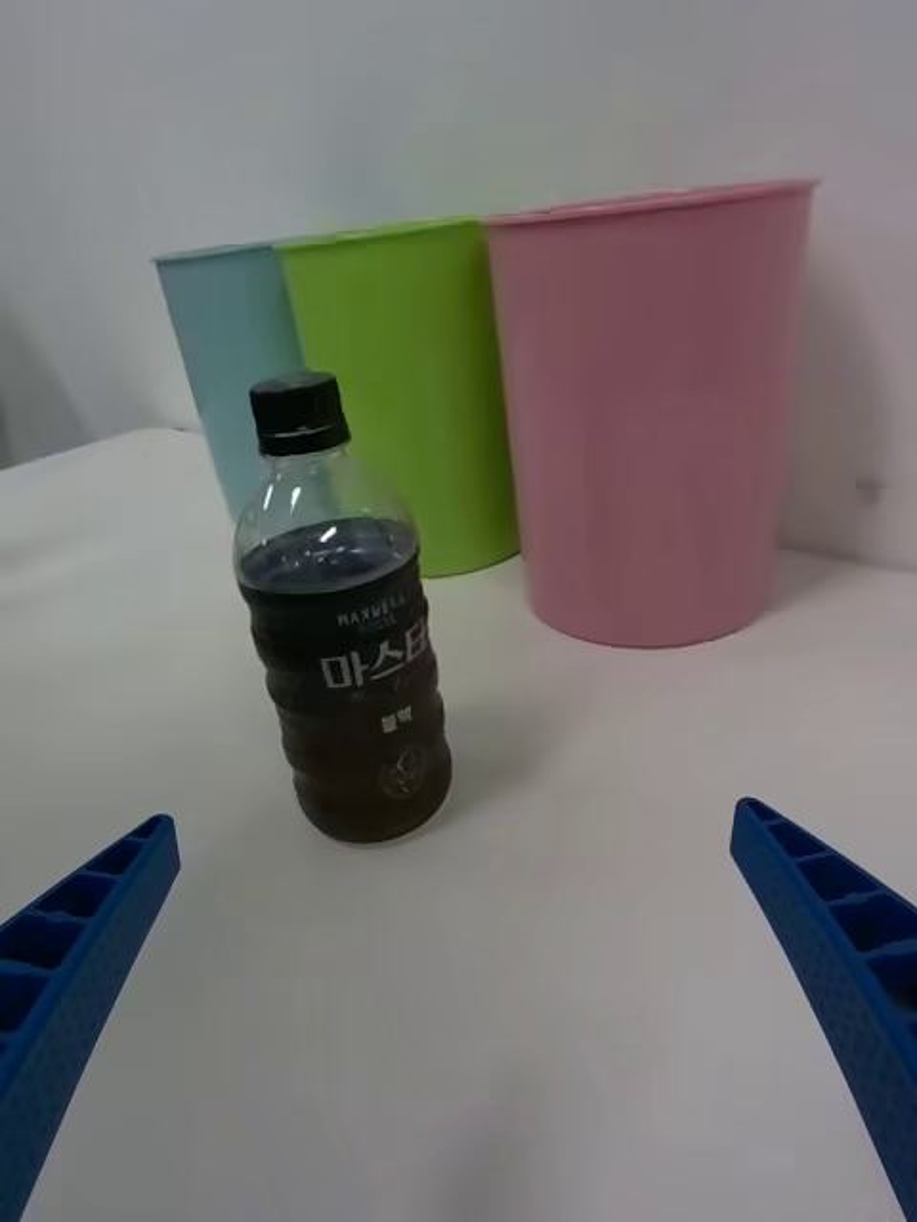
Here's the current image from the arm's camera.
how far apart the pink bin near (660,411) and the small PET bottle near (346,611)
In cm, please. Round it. It's about 19 cm.
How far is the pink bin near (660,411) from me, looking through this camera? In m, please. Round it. The pink bin near (660,411) sits about 0.36 m away.
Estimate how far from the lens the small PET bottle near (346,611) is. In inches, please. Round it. 10 in from the camera.
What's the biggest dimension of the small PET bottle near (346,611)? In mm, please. It measures roughly 185 mm.
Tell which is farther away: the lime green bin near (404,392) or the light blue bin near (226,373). The light blue bin, it's more distant.
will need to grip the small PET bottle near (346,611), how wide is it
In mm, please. My estimate is 65 mm.
